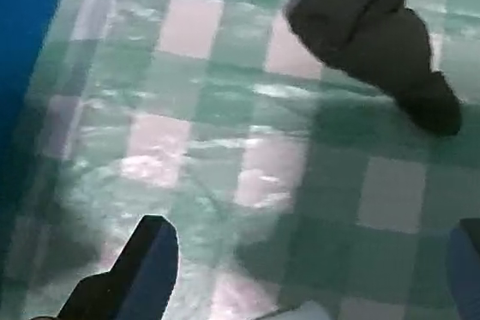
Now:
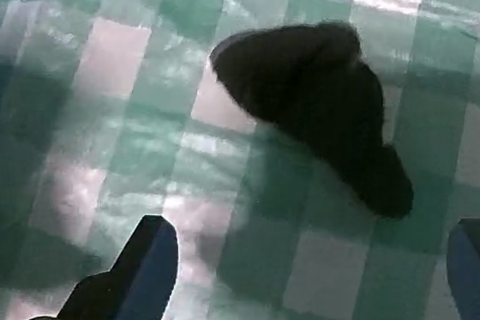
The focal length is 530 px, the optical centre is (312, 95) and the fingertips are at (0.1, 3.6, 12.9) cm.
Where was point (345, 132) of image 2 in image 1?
[400, 68]
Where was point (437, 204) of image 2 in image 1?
out of view
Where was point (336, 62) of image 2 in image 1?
[388, 9]
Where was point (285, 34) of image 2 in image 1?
out of view
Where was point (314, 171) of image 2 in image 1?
[376, 103]
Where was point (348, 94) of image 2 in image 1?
[400, 35]
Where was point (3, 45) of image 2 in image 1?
[87, 24]
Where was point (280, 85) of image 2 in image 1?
[344, 31]
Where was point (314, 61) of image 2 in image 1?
[369, 9]
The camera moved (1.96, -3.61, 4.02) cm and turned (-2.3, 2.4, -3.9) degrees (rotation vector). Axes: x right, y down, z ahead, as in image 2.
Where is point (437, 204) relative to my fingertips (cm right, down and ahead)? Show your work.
Match in image 1: out of view, so can't triangulate
Depth by eye ≈ 22.1 cm
Right of the camera ≈ 5.4 cm
Down from the camera ≈ 4.7 cm
Offset = (right, down, depth) - fingertips = (5.4, 4.7, 22.1) - (0.1, 3.6, 12.9) = (5.3, 1.1, 9.2) cm
Between the fingers? no
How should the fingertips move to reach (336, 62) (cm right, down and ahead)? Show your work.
Match in image 1: (388, 9)
Lens distortion: small
Corrected for the turn = (388, 9) rotated by (2.3, -2.4, 3.9) degrees = (372, -8)
Shift in y = -8 - 62 = -70 px
Pixels from centre = -8 - 95 = -103 px
Depth = (focal length × move down - pixels from centre × move ahead) / shift = (530 × (-3.61) - (-103) × 4.02) / (-70) = (-1913.3 - (-414.06)) / (-70) = -1499.24 / (-70) = 21.4 cm
Right of the camera = (x - centre x) × depth / focal length = (336 - 312) × 21.4 / 530 = 1.0 cm
Down from the camera = (y - centre y) × depth / focal length = (62 - 95) × 21.4 / 530 = -1.3 cm
Offset = (right, down, depth) - fingertips = (1.0, -1.3, 21.4) - (0.1, 3.6, 12.9) = (0.9, -4.9, 8.5) cm
Between the fingers? no
